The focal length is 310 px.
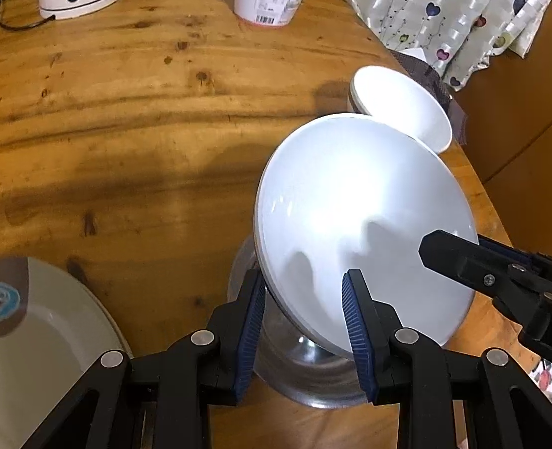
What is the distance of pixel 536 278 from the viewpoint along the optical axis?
8.3cm

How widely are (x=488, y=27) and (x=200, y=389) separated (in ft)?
3.34

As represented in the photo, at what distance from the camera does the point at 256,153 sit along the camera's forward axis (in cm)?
25.8

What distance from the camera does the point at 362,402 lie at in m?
0.15

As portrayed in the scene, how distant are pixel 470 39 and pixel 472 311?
86.4 cm

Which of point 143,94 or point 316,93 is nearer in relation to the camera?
point 143,94

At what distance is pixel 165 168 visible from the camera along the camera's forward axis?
0.749 feet

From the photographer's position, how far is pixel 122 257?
19.0 cm

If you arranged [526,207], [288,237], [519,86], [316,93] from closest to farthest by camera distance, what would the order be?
1. [288,237]
2. [316,93]
3. [519,86]
4. [526,207]

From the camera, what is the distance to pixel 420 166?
14.7 cm

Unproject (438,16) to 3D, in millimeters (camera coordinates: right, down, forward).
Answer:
(478, -619, 662)

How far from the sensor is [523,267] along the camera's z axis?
0.10 meters

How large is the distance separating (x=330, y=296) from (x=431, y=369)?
0.08m

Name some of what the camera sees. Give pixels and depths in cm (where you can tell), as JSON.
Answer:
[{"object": "round wooden table", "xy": [103, 126], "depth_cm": 22.8}, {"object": "plate", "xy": [19, 365]}]

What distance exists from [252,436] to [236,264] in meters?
0.11

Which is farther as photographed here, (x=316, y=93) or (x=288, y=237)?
(x=316, y=93)

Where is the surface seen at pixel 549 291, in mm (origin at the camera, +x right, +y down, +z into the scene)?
(96, 27, 74)

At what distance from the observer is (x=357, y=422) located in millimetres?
178
